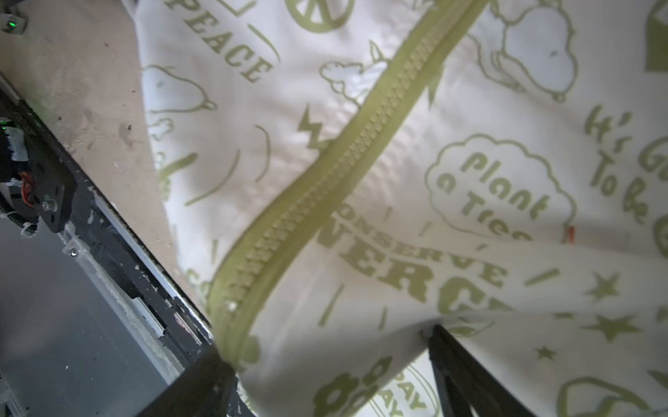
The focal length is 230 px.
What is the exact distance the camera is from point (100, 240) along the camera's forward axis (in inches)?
9.44

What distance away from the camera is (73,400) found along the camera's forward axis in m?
0.320

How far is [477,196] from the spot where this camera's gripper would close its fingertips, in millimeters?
81

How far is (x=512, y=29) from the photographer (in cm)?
8.7

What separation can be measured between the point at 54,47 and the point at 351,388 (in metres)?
0.367

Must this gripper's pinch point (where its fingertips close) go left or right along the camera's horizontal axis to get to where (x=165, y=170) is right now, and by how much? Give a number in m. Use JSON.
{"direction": "left", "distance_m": 0.055}

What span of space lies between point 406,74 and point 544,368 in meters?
0.125

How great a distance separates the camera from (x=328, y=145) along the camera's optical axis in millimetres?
88

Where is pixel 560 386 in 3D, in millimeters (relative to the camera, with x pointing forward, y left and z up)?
(95, -93, -68)

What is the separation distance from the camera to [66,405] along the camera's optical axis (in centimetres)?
32.9

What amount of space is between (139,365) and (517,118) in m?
0.361

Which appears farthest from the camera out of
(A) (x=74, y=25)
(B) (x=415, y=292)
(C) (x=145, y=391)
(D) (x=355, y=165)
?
(C) (x=145, y=391)

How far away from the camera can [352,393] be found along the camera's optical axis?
0.247ft

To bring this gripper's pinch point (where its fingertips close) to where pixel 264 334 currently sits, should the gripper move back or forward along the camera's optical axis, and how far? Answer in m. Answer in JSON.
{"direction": "back", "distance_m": 0.032}

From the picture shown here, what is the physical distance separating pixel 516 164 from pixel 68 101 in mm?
367

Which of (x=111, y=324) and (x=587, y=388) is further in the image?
(x=111, y=324)

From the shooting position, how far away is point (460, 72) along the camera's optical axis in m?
0.091

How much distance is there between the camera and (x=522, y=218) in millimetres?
94

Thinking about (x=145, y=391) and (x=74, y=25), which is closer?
(x=74, y=25)

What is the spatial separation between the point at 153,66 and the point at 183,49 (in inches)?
0.51

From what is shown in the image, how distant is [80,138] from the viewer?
230 millimetres

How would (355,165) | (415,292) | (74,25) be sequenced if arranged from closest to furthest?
(415,292) < (355,165) < (74,25)

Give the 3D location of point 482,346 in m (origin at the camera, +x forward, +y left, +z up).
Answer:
(0.101, -0.065, -0.056)

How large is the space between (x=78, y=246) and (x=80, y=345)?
12.6cm

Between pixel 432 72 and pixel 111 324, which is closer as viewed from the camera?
pixel 432 72

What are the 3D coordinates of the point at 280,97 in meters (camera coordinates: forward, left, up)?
(0.091, 0.020, 0.040)

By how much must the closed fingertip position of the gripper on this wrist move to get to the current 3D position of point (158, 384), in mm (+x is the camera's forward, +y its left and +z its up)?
(138, 175, -114)
